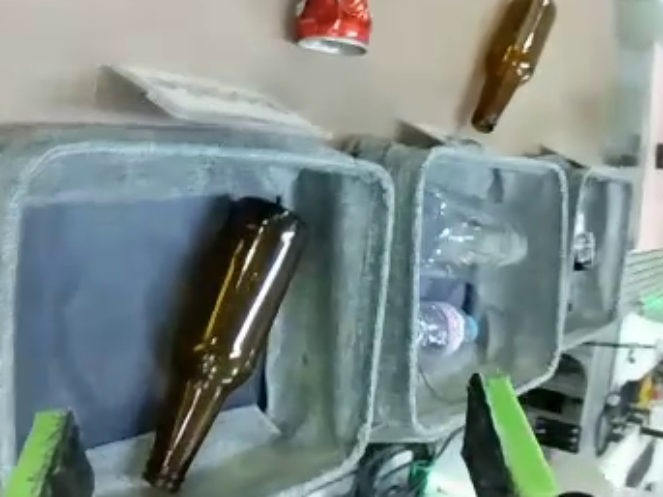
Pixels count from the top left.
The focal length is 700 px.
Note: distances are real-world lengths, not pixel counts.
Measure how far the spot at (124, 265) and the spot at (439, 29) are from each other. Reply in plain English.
About 0.406 m, straight-line.
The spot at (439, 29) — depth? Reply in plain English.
About 0.656 m from the camera.
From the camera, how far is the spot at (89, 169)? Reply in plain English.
0.369 m, roughly.
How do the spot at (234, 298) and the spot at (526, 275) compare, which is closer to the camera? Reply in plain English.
the spot at (234, 298)
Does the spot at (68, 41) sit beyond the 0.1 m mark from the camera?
Yep
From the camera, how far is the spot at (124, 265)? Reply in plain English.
0.407 m from the camera.
